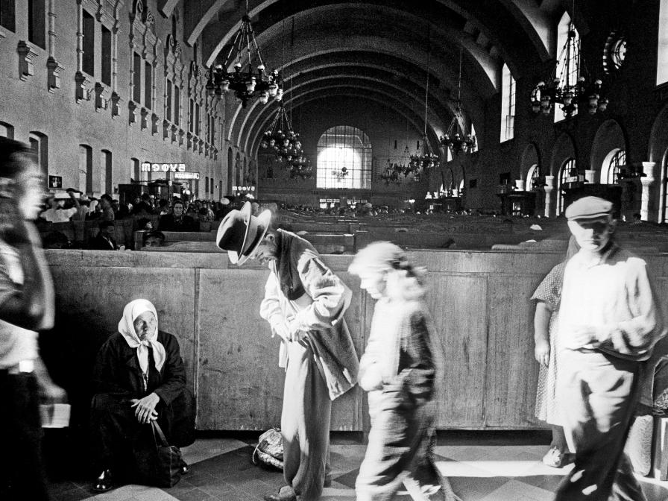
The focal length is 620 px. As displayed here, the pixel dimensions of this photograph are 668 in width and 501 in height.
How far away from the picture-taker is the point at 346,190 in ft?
165

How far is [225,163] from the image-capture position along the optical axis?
36.4m

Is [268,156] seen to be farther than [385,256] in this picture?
Yes

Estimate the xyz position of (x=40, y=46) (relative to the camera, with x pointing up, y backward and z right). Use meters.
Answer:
(4.21, -12.72, -6.06)

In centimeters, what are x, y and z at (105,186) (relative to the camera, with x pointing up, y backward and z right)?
(173, -1676, -622)

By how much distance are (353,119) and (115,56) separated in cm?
3500

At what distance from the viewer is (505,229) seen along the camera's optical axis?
1079 centimetres

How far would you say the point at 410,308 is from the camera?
9.01 ft

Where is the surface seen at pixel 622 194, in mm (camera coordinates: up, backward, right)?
(1631, -18068, 8481)

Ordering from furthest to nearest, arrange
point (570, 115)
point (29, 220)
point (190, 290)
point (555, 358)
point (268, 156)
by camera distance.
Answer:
point (268, 156)
point (570, 115)
point (190, 290)
point (555, 358)
point (29, 220)

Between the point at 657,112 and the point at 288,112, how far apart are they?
3487 cm

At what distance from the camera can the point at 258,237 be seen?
304 centimetres

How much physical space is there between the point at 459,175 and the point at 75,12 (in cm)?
2938

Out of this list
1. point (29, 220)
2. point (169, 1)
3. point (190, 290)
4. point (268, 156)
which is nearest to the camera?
point (29, 220)

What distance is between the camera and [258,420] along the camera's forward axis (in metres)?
4.49

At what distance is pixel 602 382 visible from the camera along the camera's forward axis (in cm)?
277

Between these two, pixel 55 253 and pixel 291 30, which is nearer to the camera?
pixel 55 253

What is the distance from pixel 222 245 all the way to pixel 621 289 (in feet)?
6.11

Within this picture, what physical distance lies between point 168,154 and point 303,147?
90.0 ft

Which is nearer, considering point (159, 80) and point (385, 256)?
point (385, 256)

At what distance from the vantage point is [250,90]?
45.5ft

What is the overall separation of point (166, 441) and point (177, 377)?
391 millimetres

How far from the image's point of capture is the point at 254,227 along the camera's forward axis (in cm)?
303
